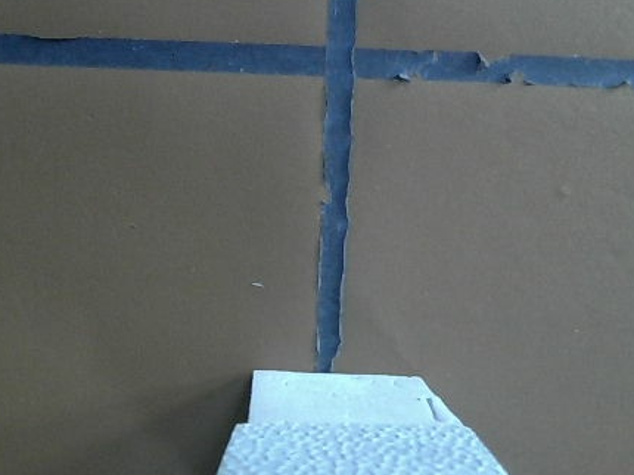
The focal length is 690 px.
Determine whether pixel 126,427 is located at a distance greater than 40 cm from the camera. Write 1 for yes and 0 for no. 0
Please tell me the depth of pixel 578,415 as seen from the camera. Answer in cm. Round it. approx. 25 cm
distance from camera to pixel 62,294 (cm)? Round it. approx. 24 cm
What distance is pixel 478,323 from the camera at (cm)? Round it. approx. 24 cm
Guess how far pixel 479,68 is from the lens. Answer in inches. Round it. approx. 9 in
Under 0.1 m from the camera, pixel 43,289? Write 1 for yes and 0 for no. 0
